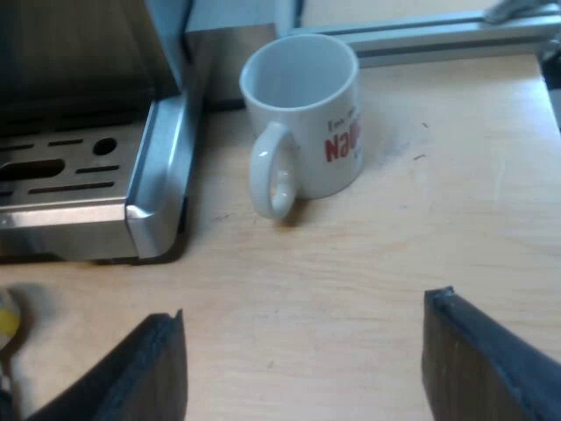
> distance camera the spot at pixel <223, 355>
~35.1 centimeters
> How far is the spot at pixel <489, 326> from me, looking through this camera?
~9.7 centimeters
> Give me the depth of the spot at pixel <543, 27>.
~46.0 centimeters
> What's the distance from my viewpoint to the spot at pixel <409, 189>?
~40.9 centimeters
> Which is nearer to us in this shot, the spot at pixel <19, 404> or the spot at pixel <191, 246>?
the spot at pixel <19, 404>
